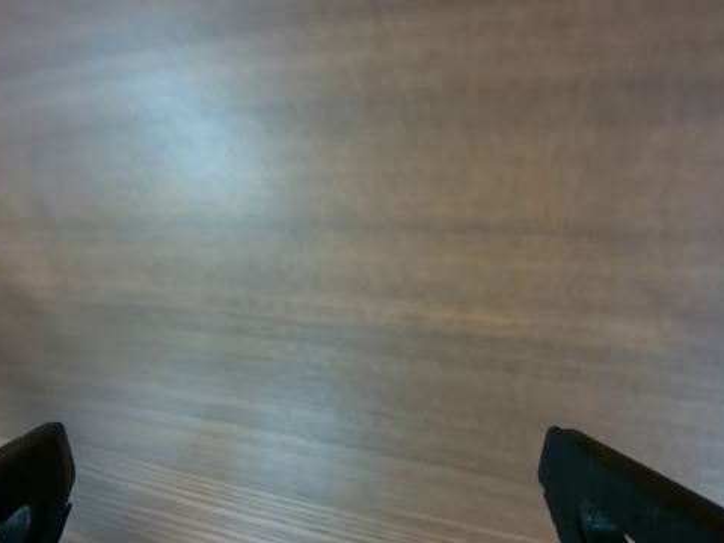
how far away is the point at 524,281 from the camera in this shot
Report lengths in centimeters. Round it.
24
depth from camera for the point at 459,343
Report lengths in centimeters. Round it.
26
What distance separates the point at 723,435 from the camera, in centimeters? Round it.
24
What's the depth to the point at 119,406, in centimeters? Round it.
34
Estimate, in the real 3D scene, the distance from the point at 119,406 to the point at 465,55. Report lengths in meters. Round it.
0.32
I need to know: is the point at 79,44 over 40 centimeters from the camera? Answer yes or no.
No.
